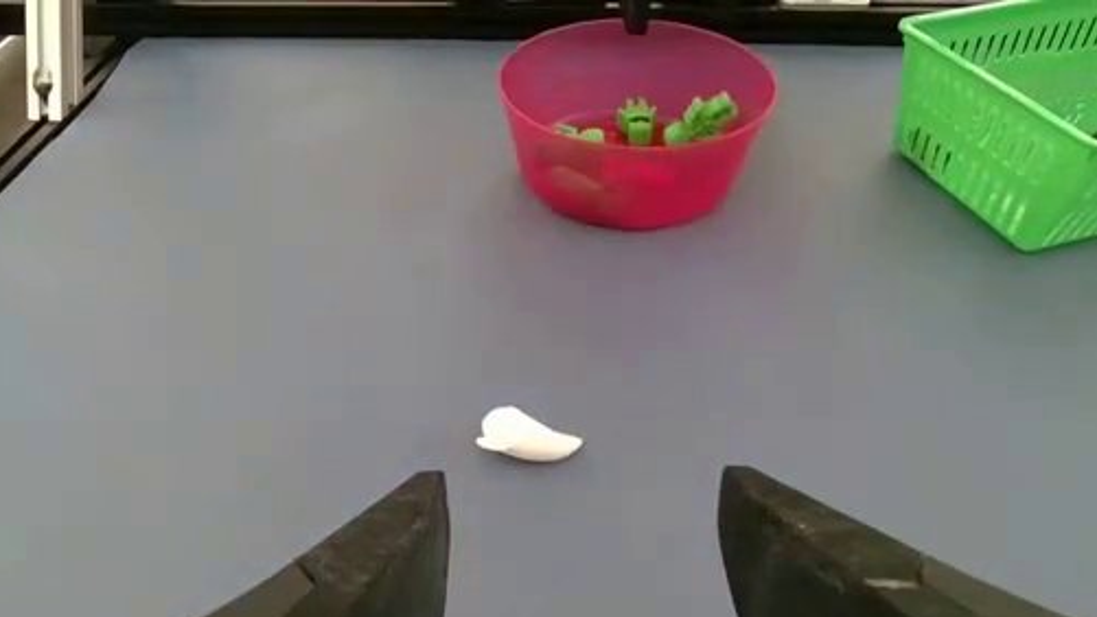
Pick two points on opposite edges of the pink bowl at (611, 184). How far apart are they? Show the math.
True span: about 10.2 cm
Opposite edges: (509, 124), (763, 124)
Apparent span = 763 - 509 = 254 px
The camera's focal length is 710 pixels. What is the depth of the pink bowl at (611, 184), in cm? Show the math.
Depth = focal length * true span / apparent span = 710 * 10.2 / 254 = 28.5 cm
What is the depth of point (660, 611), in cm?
19.7
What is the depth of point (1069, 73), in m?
0.343
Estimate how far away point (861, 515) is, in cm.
21.5
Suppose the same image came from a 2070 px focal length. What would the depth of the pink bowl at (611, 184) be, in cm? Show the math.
Depth = focal length * true span / apparent span = 2070 * 10.2 / 254 = 83.1 cm
